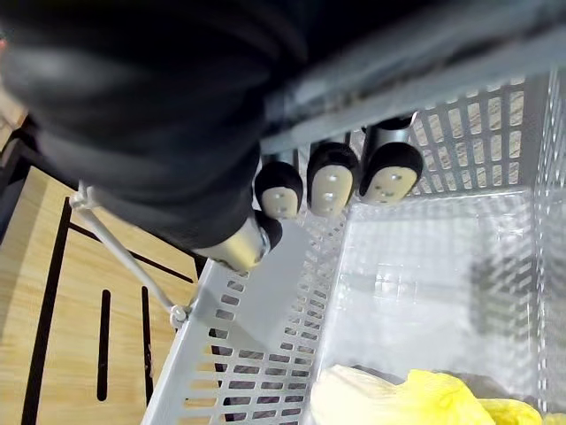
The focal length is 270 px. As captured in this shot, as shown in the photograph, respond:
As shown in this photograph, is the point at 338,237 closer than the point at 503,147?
No

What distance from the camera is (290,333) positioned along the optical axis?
28.2 cm

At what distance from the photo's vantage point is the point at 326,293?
334mm

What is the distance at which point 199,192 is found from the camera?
67 millimetres

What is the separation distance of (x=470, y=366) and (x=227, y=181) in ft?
0.99

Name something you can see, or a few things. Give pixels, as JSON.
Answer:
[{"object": "cabbage", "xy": [416, 393]}]

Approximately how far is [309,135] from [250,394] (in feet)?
0.81

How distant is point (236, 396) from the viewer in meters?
0.23

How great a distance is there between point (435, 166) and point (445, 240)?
0.283 ft

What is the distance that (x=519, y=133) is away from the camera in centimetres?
22.1

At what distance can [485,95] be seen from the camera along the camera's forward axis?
198mm

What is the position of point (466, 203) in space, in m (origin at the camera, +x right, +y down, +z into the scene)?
(0.216, -0.022, 0.303)

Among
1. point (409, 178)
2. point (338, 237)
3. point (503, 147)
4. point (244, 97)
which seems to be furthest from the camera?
point (338, 237)

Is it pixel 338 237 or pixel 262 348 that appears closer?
pixel 262 348

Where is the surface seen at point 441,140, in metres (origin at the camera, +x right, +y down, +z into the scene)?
(0.153, -0.076, 0.247)

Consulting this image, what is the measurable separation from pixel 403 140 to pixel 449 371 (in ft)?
0.87

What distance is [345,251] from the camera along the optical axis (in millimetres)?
362

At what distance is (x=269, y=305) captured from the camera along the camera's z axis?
0.26m
